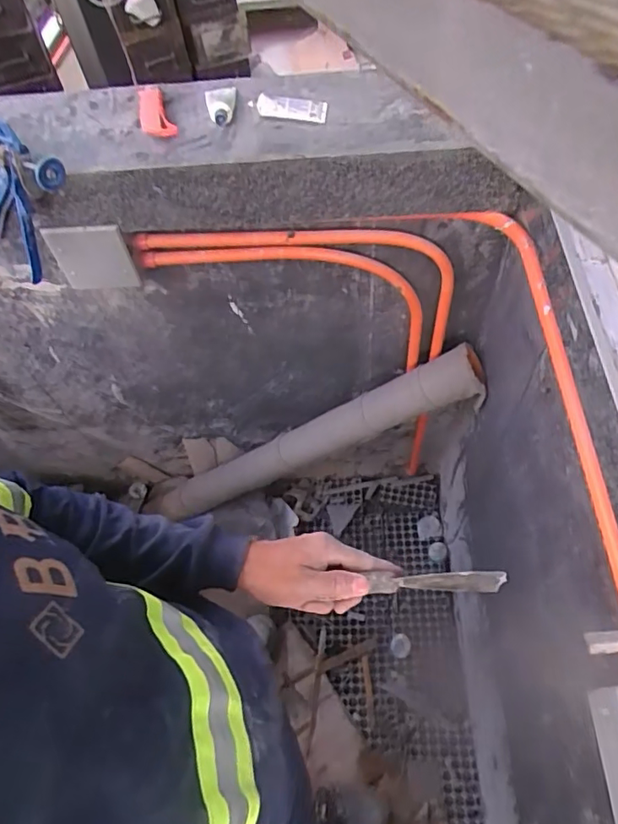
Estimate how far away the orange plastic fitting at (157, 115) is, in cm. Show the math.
Edge pixels: (141, 87), (164, 138)
True size ≈ 7.4 cm
Size in pixels = √((164 - 141)² + (138 - 87)²) = 56 px
Focal length ≈ 540 px
Depth = focal length · true size / size in pixels = 540 · 7.4 / 56 = 71.4 cm
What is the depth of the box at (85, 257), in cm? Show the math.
Edge pixels: (40, 230), (140, 284)
True size ≈ 17.4 cm
Size in pixels = √((140 - 40)² + (284 - 230)²) = 114 px
Depth = focal length · true size / size in pixels = 540 · 17.4 / 114 = 82.4 cm
